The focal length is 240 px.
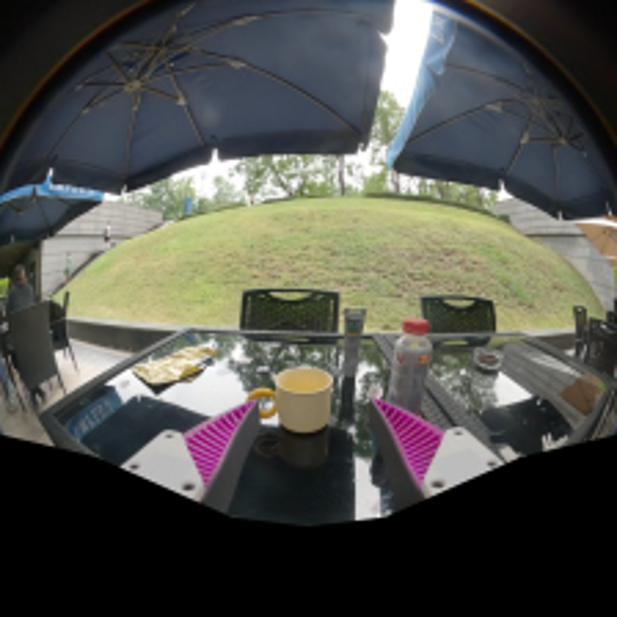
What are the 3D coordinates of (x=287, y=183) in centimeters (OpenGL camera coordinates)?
(-47.6, 281.9, -492.8)

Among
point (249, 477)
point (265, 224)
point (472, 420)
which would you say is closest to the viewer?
point (249, 477)

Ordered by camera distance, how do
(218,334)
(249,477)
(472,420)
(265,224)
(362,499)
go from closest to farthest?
(362,499)
(249,477)
(472,420)
(218,334)
(265,224)

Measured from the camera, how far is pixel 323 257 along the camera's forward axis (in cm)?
389.6

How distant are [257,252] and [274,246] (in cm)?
31.5

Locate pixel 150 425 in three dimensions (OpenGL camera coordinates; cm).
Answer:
(-27.8, -20.6, -31.3)

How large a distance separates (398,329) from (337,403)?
100.44 inches

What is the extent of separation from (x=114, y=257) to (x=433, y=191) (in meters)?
8.33

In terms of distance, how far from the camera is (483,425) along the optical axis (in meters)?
0.30

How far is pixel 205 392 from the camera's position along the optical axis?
17.99 inches

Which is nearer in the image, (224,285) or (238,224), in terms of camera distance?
(224,285)

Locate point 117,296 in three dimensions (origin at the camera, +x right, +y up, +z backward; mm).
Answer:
(-3830, 235, -3646)

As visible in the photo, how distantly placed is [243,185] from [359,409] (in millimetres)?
5733

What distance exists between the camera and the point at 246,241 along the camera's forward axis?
4425 millimetres

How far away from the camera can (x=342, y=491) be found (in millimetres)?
227

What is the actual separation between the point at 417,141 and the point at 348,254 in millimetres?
2532

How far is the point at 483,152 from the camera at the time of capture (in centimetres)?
127.7

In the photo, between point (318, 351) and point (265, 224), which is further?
point (265, 224)

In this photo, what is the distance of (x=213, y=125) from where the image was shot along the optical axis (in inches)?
54.49

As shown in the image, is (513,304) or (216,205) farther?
(216,205)

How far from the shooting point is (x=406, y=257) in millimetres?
3816

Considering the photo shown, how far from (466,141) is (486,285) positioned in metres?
2.86

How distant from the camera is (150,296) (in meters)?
3.52
